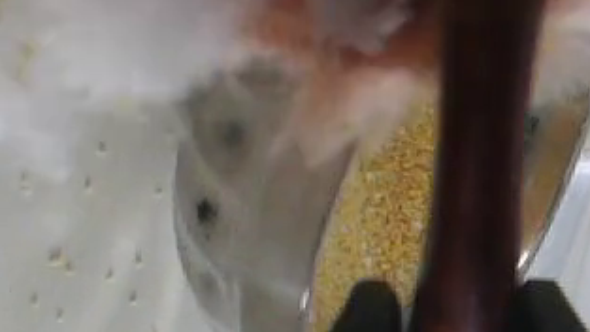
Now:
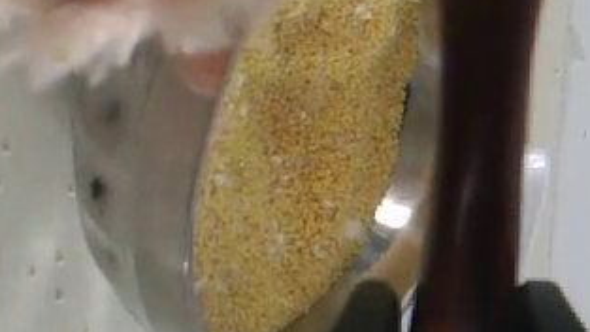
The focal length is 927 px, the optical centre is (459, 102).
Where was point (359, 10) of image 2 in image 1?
hidden
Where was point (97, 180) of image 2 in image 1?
[205, 202]
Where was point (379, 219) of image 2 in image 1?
hidden
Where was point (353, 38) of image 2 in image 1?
hidden
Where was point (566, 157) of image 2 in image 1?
out of view
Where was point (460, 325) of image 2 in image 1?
moved
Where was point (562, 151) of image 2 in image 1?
out of view
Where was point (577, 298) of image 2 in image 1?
out of view
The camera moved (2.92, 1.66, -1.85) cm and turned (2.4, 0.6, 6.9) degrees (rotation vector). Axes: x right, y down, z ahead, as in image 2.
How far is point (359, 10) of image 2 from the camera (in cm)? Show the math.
Match in image 1: hidden, so can't triangulate
Estimated depth ≈ 26.6 cm
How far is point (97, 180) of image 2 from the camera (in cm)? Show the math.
Match in image 1: (205, 202)
Lens distortion: small
Without the rotation = (205, 202) rotated by (-2.4, -0.6, -6.9) degrees = (209, 272)
Shift in x = 209 - 97 = 112 px
Pixels from centre = 209 - 459 = -250 px
Depth = (focal length * move right - pixels from centre * move ahead) / shift = (927 * 2.92 - (-250) * (-1.85)) / 112 = (2706.84 - 462.5) / 112 = 2244.34 / 112 = 20.0 cm
